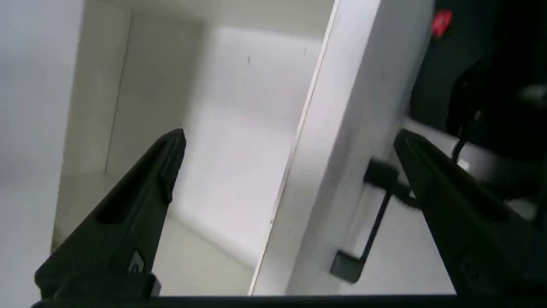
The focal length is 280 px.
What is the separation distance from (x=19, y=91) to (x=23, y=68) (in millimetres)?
15

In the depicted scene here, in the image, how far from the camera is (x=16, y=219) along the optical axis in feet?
0.700

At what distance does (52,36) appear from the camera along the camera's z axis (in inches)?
7.76

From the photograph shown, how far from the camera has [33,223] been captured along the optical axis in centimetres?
22.4

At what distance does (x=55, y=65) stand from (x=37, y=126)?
47mm

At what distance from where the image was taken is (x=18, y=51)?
18.5 cm

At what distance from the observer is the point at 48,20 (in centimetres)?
19.3

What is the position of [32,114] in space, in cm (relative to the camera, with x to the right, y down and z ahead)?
(-17.2, -3.1, 20.1)

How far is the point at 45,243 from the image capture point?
0.237 m

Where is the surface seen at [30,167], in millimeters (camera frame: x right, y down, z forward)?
(-181, 7, 211)

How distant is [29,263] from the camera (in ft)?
0.758

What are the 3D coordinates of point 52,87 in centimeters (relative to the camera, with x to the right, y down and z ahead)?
(-16.1, -5.2, 20.7)

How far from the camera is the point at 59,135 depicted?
220 mm

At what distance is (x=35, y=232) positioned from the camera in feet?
0.746
